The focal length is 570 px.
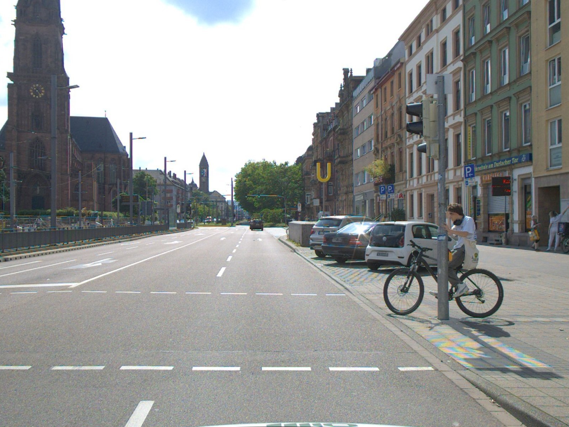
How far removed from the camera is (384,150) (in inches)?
2363

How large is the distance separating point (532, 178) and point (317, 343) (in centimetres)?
2493

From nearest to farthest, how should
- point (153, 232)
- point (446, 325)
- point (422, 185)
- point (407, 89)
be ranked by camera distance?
point (446, 325), point (422, 185), point (407, 89), point (153, 232)

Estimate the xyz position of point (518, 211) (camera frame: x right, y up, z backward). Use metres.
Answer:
(12.38, 0.08, -30.41)

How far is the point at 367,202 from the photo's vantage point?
68.8 metres

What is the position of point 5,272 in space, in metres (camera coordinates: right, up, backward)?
(-8.54, -1.72, -17.55)

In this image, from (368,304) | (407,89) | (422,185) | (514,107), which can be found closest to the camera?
(368,304)

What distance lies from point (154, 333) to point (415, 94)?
44741mm

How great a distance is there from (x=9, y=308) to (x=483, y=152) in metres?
30.8

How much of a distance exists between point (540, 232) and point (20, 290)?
72.3ft

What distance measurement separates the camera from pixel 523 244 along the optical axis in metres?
29.6

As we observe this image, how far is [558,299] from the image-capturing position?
437 inches

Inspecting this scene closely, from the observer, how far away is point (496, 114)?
3296 cm

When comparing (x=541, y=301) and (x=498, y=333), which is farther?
(x=541, y=301)

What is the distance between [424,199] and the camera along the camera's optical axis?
4690 centimetres

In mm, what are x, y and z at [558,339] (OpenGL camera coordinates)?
(3446, -1511, -7257)

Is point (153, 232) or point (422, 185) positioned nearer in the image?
point (422, 185)

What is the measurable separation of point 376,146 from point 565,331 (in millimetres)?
56288

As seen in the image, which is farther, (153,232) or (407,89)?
(153,232)

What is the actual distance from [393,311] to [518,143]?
23.8 m

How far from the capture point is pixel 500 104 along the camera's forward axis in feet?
106

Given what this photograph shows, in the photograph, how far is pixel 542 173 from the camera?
27528 mm

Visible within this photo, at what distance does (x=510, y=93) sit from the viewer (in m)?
31.2
